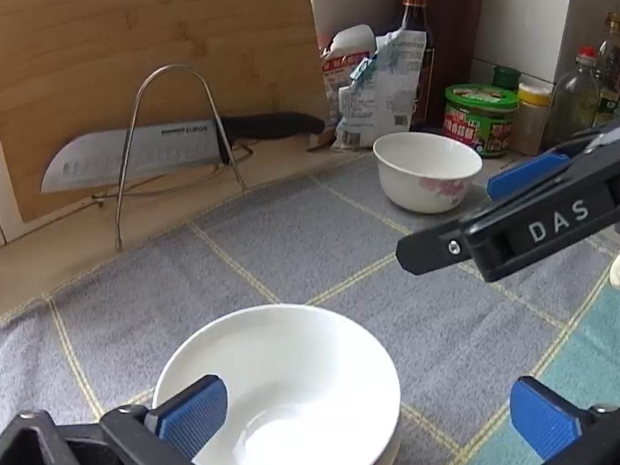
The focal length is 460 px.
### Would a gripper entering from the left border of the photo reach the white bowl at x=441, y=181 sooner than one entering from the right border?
No.

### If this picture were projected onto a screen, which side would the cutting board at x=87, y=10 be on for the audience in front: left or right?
Left.

